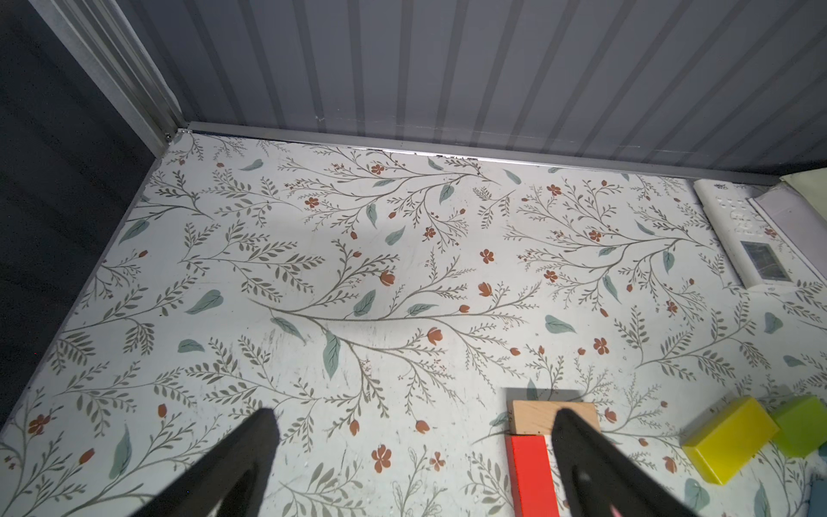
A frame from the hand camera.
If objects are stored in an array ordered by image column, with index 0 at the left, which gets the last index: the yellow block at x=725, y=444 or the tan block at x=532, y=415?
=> the yellow block
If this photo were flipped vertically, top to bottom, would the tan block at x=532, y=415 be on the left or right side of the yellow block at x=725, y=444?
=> left
